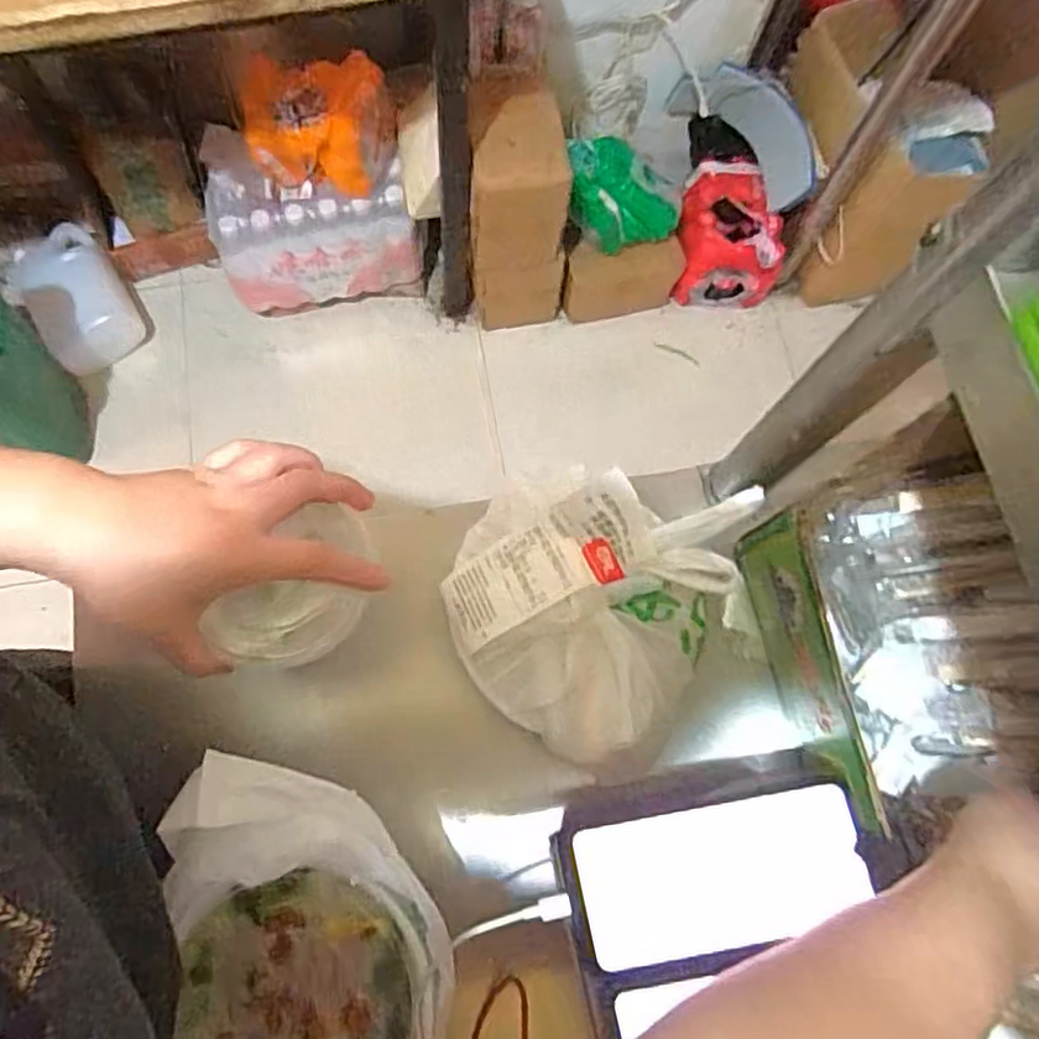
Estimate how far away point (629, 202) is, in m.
1.219
